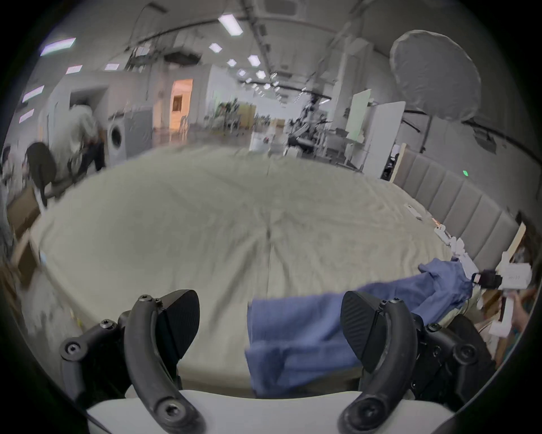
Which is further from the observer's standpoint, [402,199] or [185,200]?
[402,199]

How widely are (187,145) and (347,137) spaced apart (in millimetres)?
3784

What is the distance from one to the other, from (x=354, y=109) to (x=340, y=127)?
5.434 feet

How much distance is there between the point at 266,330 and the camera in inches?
7.27

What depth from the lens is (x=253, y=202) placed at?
0.455 m

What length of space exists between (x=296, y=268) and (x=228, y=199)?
275mm

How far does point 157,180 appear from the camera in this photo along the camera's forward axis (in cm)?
49.1

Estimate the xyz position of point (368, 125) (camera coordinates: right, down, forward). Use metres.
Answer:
(2.413, -2.280, 3.089)

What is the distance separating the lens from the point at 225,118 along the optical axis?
545.9 cm

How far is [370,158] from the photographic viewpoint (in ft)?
9.609

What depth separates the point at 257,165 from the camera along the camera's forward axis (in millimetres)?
748

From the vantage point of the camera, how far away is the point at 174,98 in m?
4.944

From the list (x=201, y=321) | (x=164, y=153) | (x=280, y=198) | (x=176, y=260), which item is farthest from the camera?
(x=164, y=153)

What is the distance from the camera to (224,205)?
419mm

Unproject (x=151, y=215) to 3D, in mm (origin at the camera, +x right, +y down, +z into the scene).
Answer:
(-301, -6, 331)

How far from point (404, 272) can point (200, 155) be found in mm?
995

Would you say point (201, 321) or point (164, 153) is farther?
point (164, 153)

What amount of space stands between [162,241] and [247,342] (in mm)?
246

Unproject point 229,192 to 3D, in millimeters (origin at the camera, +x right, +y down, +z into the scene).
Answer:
(-129, -77, 480)

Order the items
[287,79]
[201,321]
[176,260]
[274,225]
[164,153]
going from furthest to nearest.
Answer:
1. [287,79]
2. [164,153]
3. [274,225]
4. [176,260]
5. [201,321]

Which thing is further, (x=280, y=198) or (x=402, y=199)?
(x=402, y=199)

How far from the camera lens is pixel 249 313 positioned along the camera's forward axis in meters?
0.203

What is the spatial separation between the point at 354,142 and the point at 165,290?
4470mm
